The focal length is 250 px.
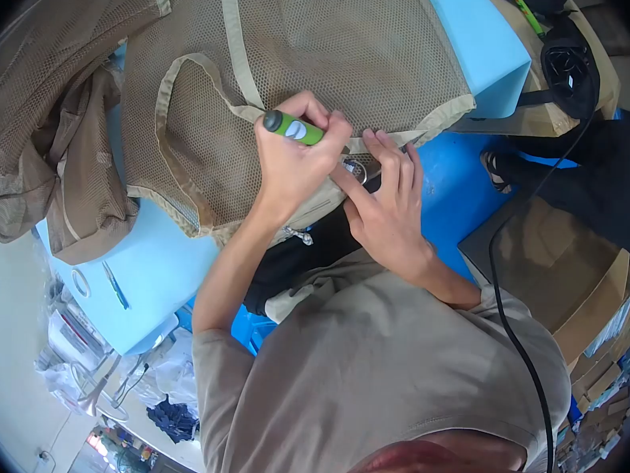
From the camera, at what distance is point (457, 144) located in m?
0.923

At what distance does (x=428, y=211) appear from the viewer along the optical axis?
1.026 meters

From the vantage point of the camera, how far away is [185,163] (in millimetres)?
289

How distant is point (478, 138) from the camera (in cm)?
89.1

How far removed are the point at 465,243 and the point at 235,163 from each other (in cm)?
110.1

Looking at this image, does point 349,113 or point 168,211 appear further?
point 168,211

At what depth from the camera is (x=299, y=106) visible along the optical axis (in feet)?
0.647

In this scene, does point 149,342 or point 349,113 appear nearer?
point 349,113

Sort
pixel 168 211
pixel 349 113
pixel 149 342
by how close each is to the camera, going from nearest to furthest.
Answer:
pixel 349 113
pixel 168 211
pixel 149 342

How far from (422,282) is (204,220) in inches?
11.29

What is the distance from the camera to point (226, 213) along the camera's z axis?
1.026ft

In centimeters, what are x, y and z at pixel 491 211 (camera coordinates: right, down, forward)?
(87.5, -12.9, 97.9)

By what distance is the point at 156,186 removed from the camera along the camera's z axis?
293 mm

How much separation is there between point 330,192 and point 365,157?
0.059m

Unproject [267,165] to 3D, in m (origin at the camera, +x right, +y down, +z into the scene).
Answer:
(-0.046, -0.069, 0.227)

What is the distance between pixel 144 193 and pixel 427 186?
102.2cm

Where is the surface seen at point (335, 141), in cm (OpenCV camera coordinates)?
(1.9, -8.6, 20.9)

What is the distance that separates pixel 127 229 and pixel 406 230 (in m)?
0.424

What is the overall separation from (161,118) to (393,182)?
1.004 feet

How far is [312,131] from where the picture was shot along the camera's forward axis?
213 millimetres

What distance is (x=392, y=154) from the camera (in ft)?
0.770

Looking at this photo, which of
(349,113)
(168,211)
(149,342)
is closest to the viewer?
(349,113)
